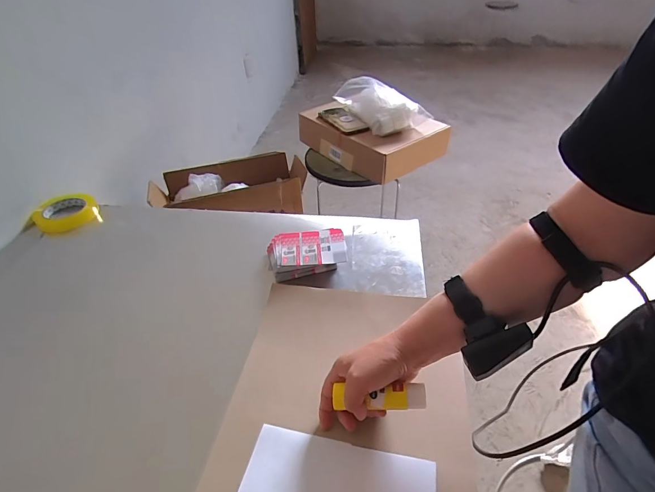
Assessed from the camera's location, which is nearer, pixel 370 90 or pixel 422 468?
pixel 422 468

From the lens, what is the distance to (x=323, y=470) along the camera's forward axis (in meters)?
0.40

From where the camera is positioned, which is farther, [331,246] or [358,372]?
[331,246]

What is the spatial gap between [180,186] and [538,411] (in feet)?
3.79

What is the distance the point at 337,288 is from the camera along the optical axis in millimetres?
597

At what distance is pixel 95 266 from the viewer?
25.92 inches

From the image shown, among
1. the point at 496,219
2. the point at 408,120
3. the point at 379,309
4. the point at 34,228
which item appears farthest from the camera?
the point at 496,219

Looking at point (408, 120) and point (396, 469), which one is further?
point (408, 120)

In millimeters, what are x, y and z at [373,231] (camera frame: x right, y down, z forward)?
(94, -30, 716)

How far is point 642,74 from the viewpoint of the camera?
243 mm

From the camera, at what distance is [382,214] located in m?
1.55

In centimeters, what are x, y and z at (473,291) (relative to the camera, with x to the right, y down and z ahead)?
(15.6, 4.8, 36.9)

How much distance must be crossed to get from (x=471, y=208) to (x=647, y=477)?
1.40 meters

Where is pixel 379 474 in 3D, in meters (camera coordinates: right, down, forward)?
(0.059, 0.254, 0.393)

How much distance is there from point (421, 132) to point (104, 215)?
30.04 inches

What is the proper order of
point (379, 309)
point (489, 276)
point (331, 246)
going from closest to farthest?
point (489, 276), point (379, 309), point (331, 246)

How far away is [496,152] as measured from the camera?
1979mm

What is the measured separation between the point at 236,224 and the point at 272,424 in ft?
1.36

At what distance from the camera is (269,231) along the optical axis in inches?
28.15

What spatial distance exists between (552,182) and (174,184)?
159.7 cm

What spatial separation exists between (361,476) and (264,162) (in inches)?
36.13

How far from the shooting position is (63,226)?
761mm

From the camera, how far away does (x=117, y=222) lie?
74.6 centimetres
